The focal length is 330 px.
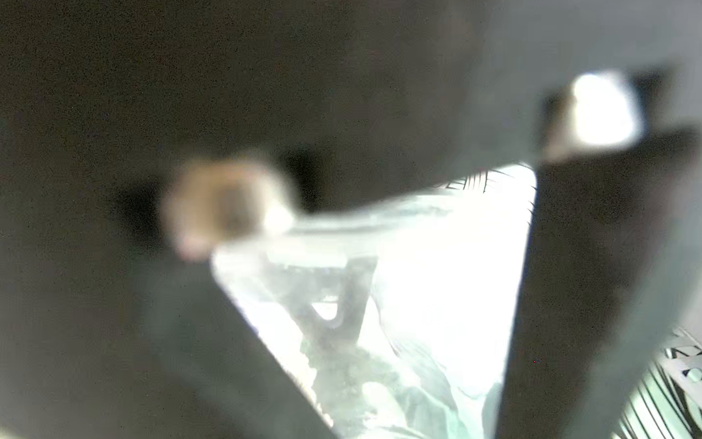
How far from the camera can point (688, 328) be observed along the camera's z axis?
7.70 inches

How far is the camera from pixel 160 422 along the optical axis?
0.141 ft

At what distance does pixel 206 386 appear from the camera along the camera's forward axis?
0.146 feet

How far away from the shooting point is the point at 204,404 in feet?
0.149

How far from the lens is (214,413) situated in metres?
0.046

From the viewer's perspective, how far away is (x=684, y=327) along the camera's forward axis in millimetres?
197

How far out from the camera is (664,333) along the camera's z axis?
51 mm
